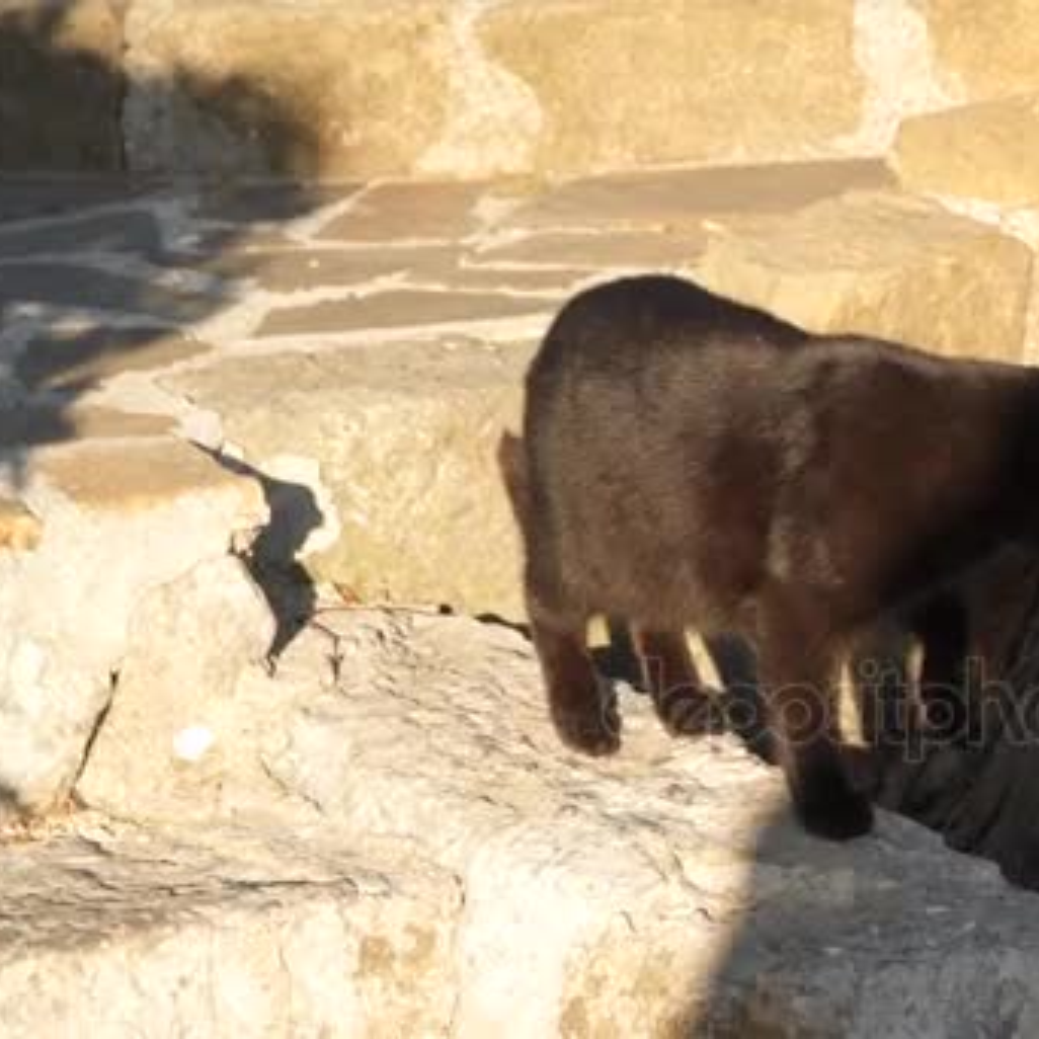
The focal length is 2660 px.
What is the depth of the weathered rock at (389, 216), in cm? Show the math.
Opposite edges: (320, 229), (474, 228)
Actual size ≈ 35.2 cm
Apparent size = √((474 - 320)² + (229 - 228)²) = 154 px
Distance from the camera = focal length · actual size / apparent size = 2660 · 35.2 / 154 = 608.0 cm
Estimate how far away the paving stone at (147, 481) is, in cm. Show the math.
Opposite edges: (33, 475), (252, 478)
Actual size ≈ 33.4 cm
Apparent size = √((252 - 33)² + (478 - 475)²) = 219 px
Distance from the camera = focal length · actual size / apparent size = 2660 · 33.4 / 219 = 405.7 cm
